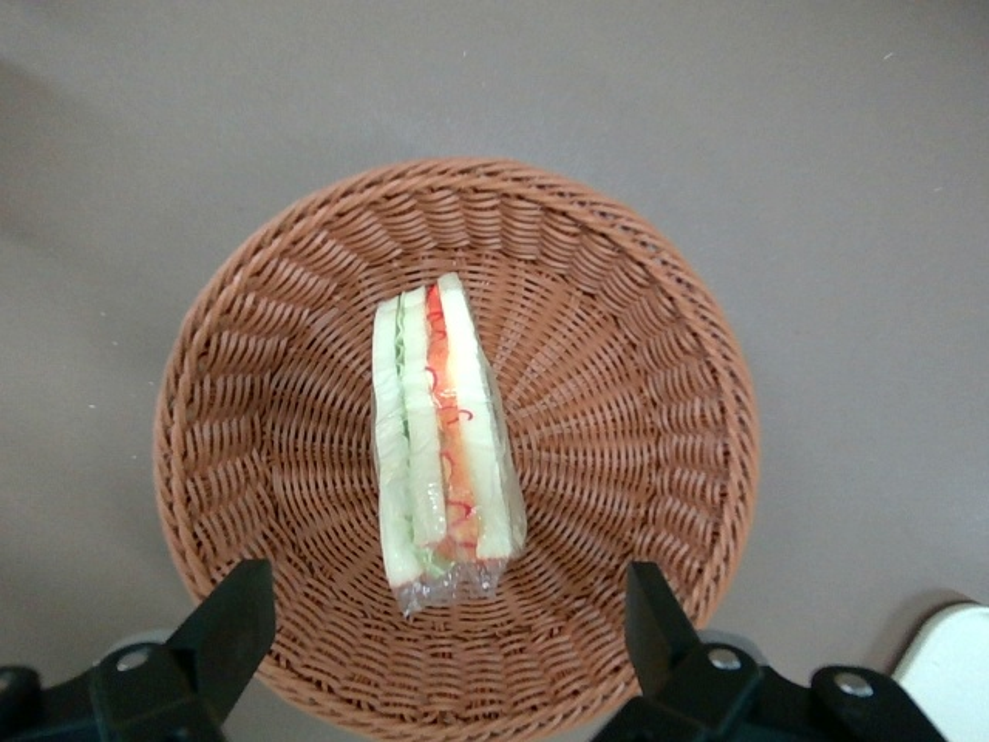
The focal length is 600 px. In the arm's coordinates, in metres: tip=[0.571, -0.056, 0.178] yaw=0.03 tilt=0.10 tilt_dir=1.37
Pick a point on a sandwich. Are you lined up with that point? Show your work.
Sandwich: pixel (439, 441)
Spot straight below the gripper: (461, 509)
Gap right in the picture ≈ -0.009 m
Gap up in the picture ≈ 0.022 m
Picture right, in the arm's axes = (cos(yaw), sin(yaw)) = (cos(0.03), sin(0.03)) = (1.000, 0.030)
Picture up, in the arm's axes = (-sin(yaw), cos(yaw)) = (-0.030, 1.000)
Move = gap right · picture right + gap up · picture up = -0.009 · (1.000, 0.030) + 0.022 · (-0.030, 1.000) = (-0.010, 0.022) m
Target = tip + move = (0.571, -0.056) + (-0.010, 0.022) = (0.561, -0.034) m
Length of the move = √((-0.010)² + 0.022²) = 0.024 m
Lined up (within 0.02 m)? 0.024 ≥ 0.02, so no
